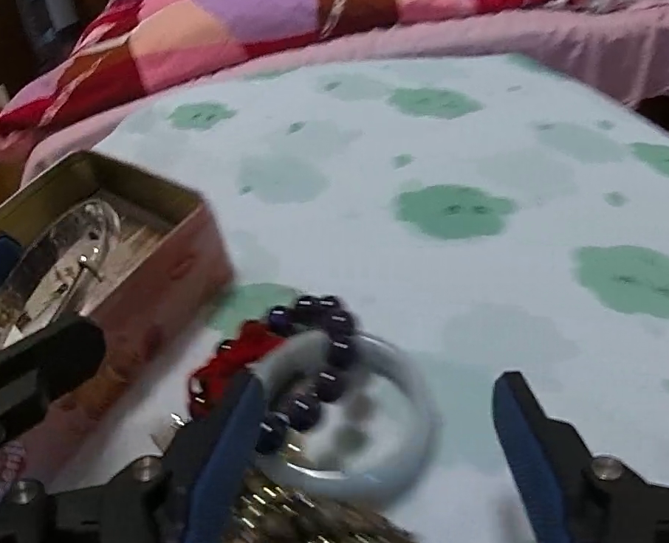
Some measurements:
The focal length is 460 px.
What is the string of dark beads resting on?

The string of dark beads is lying across the pale ring-shaped bangle.

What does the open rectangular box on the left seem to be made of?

Metal, like a tin

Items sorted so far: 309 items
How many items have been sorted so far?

309 items

Looking at this photo, would you say the spot at [18, 84] is nearer to the camera than the red tassel at pixel [233, 352]?

No

Give me the range from the camera to the spot at [227, 487]. Give it in cm. Round it. Use a full sentence.

From where the picture was taken, the spot at [227, 487] is about 9 centimeters away.

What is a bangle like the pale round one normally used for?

Wearing on the wrist as jewellery

